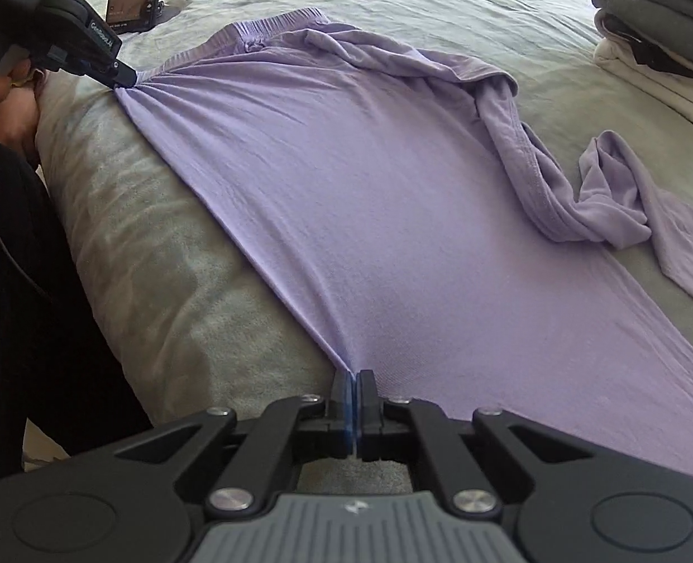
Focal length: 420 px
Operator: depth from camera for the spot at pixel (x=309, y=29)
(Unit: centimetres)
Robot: 31.5 cm
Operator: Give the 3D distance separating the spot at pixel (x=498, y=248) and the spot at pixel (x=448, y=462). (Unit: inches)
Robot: 6.2 in
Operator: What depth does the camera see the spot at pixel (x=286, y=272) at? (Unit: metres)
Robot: 0.188 m
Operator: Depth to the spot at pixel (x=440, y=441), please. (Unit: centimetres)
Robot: 7.5 cm
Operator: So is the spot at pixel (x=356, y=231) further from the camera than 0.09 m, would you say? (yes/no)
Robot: yes
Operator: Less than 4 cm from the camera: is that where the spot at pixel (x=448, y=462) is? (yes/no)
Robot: no
